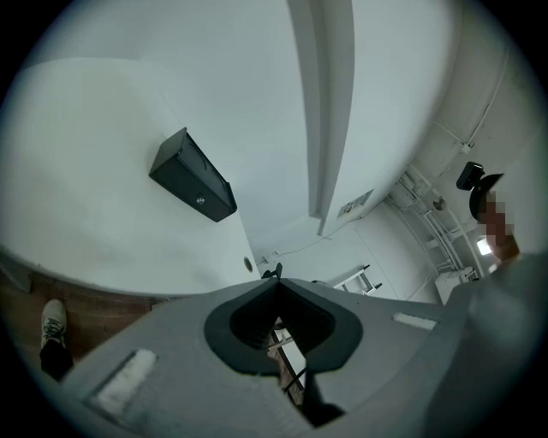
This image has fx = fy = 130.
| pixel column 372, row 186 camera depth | 1.36 meters |
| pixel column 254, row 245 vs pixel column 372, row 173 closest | Pixel column 372, row 173 |
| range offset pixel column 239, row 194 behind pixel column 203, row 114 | 0.47 meters |
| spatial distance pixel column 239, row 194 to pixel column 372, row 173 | 1.26 meters |
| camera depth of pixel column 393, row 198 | 2.19 meters |
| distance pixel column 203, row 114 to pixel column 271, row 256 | 2.16 meters |
